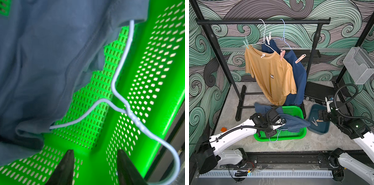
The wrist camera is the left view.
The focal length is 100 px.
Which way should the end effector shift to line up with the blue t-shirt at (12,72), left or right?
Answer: Left.
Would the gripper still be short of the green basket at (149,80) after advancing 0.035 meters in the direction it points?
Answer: Yes.
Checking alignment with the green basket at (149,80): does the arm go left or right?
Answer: Right.
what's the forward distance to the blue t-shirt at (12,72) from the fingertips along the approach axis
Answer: ~2.8 inches.
